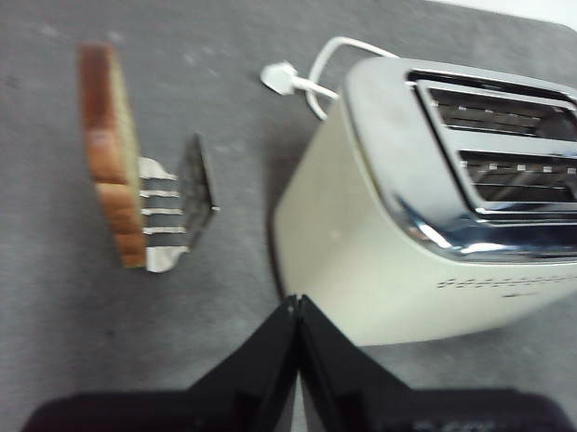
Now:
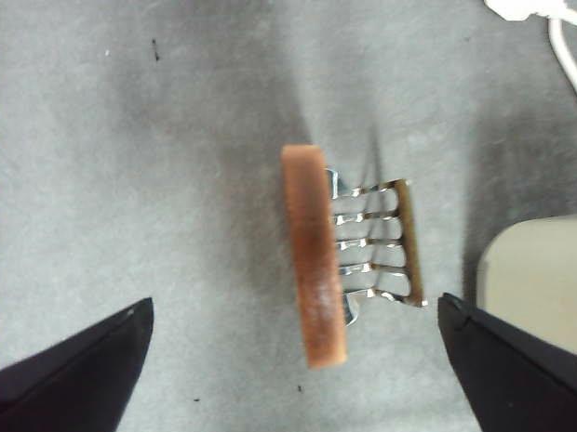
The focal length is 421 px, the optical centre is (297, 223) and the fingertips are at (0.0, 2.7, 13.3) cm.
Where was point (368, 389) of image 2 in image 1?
[182, 332]
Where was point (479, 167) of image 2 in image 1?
[271, 169]
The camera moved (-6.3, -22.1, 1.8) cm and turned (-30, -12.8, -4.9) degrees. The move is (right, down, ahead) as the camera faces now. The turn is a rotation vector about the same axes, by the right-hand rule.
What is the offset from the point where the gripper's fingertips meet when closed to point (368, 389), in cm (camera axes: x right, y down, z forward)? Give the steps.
In image 1: (182, 332)
Lens distortion: small
Corrected for the turn = (182, 332) rotated by (30, 12.8, 4.9) degrees = (281, 100)
Disparity in y = 100 − 389 = -289 px
Pixels from centre = 100 − 223 = -123 px
Depth = (focal length × move down − pixels from centre × move ahead) ÷ disparity = (421 × (-22.1) − (-123) × 1.8) ÷ (-289) = (-9304.1 − (-221.4)) ÷ (-289) = -9082.7 ÷ (-289) = 31.4 cm
Right of the camera = (x − centre x) × depth ÷ focal length = (368 − 297) × 31.4 ÷ 421 = 5.3 cm
Down from the camera = (y − centre y) × depth ÷ focal length = (389 − 223) × 31.4 ÷ 421 = 12.4 cm
From the fingertips = (right, down, depth) − fingertips = (5.3, 12.4, 31.4) − (0.0, 2.7, 13.3) = (5.3, 9.7, 18.1) cm
Between the fingers? no
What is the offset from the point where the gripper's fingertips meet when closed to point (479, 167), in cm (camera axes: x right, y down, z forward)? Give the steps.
In image 1: (271, 169)
Lens distortion: small
Corrected for the turn = (271, 169) rotated by (30, 12.8, 4.9) degrees = (391, -100)
Disparity in y = -100 − 167 = -267 px
Pixels from centre = -100 − 223 = -323 px
Depth = (focal length × move down − pixels from centre × move ahead) ÷ disparity = (421 × (-22.1) − (-323) × 1.8) ÷ (-267) = (-9304.1 − (-581.4)) ÷ (-267) = -8722.7 ÷ (-267) = 32.7 cm
Right of the camera = (x − centre x) × depth ÷ focal length = (479 − 297) × 32.7 ÷ 421 = 14.1 cm
Down from the camera = (y − centre y) × depth ÷ focal length = (167 − 223) × 32.7 ÷ 421 = -4.3 cm
From the fingertips = (right, down, depth) − fingertips = (14.1, -4.3, 32.7) − (0.0, 2.7, 13.3) = (14.1, -7.0, 19.4) cm
Between the fingers? no
